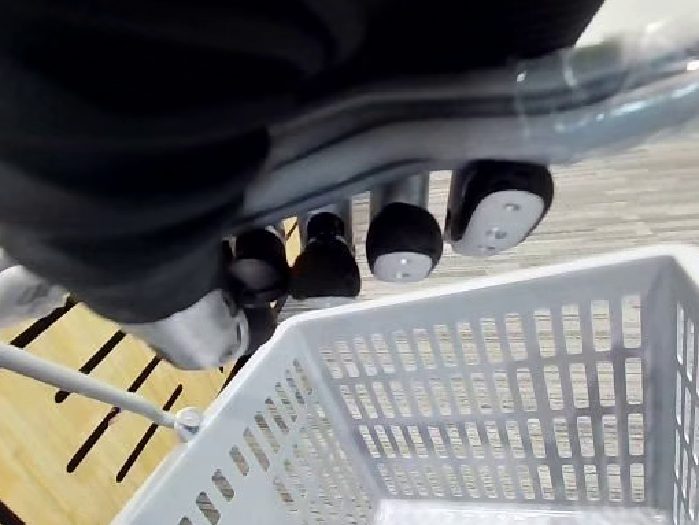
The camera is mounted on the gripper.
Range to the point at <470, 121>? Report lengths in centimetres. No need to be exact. From the lens, the point at <470, 121> is about 7 centimetres away.
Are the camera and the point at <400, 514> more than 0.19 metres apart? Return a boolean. True
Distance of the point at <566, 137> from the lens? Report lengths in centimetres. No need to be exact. The point at <566, 137> appears at a camera distance of 7 centimetres.
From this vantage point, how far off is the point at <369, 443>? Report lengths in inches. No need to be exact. Looking through the camera, the point at <369, 443> is about 14 inches away.
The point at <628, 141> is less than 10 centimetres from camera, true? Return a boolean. True
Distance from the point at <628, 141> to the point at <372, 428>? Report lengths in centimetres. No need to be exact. As the crow flies, the point at <372, 428> to the point at <628, 141> is 32 centimetres.
